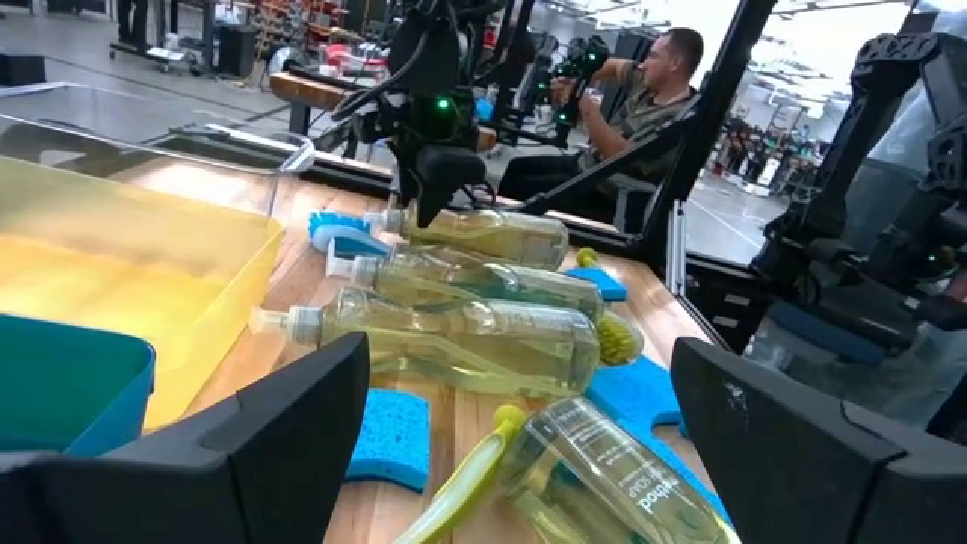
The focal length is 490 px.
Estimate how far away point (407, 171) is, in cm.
50.2
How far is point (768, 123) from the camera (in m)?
4.03
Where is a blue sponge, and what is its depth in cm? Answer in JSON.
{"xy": [390, 454], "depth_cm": 29.7}
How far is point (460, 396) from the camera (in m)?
0.39
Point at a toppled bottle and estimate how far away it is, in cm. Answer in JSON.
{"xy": [428, 274], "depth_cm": 44.0}
